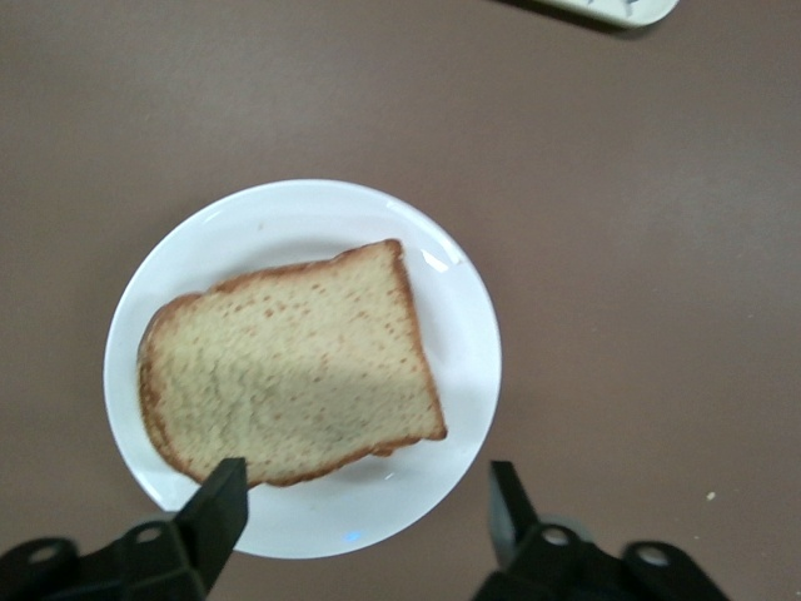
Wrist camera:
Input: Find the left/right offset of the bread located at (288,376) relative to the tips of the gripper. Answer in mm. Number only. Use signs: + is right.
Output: -48
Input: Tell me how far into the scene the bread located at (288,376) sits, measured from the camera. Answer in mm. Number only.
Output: 252
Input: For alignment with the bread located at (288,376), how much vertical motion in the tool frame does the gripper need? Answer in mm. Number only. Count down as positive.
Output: -11
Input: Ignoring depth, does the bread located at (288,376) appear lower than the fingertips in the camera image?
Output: no
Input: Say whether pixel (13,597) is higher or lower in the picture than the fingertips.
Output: lower
